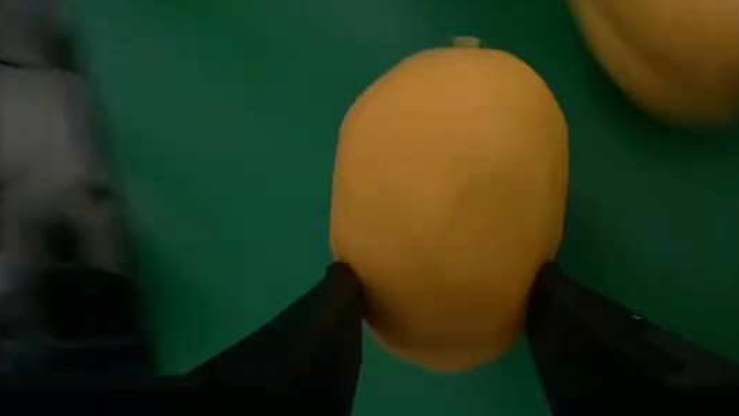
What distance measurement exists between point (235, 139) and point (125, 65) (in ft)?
0.414

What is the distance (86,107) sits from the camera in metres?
0.324

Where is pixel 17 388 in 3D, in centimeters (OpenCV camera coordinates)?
(-2.7, 1.4, 3.7)

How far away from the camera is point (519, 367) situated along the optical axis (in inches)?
5.92

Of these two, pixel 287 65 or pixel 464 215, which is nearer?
pixel 464 215

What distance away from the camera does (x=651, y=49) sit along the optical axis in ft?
0.378

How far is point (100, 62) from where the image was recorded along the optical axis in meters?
0.325

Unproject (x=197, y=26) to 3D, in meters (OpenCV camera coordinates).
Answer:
(-0.102, -0.109, 0.278)

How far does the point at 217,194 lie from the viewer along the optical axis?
242 millimetres

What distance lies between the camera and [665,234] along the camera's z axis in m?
0.135

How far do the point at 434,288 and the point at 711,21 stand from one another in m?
0.092

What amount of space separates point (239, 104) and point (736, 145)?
0.218 metres

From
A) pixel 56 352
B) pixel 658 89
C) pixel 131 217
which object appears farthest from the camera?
pixel 131 217

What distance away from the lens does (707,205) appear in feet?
0.428

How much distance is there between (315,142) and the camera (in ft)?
0.704

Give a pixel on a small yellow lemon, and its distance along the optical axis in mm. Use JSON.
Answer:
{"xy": [450, 201], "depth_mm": 89}

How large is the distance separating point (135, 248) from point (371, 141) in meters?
0.219

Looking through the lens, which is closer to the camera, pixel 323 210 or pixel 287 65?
pixel 323 210
